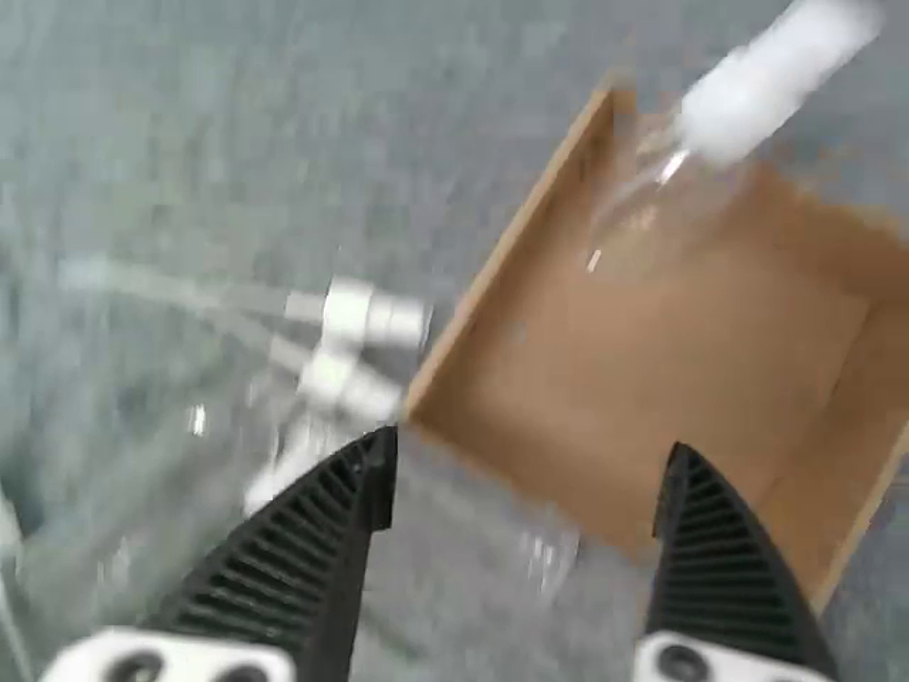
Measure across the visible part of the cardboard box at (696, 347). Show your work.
True size ≈ 19.4 cm
Edges: (596, 536), (785, 181)
Size in the image = √((785 − 596)² + (536 − 181)²) = 402 px
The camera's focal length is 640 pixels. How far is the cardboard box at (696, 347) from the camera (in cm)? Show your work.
Depth = focal length × true size ÷ size in the image = 640 × 19.4 ÷ 402 = 30.9 cm
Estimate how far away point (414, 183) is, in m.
0.372
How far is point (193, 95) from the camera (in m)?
0.384
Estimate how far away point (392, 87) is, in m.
0.387
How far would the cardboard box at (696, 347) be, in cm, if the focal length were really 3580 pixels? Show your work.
Depth = focal length × true size ÷ size in the image = 3580 × 19.4 ÷ 402 = 172.8 cm
